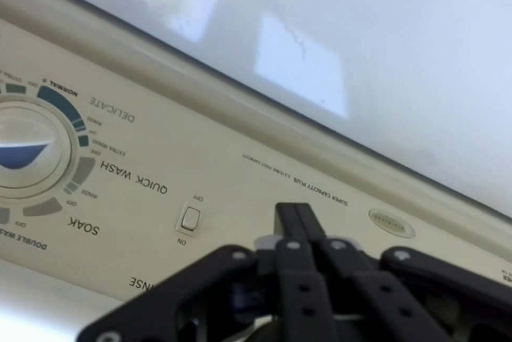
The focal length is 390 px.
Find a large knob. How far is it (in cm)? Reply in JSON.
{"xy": [14, 140], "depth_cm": 21.8}
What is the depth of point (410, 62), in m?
0.28
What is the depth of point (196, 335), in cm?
10.3
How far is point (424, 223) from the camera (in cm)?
34.6
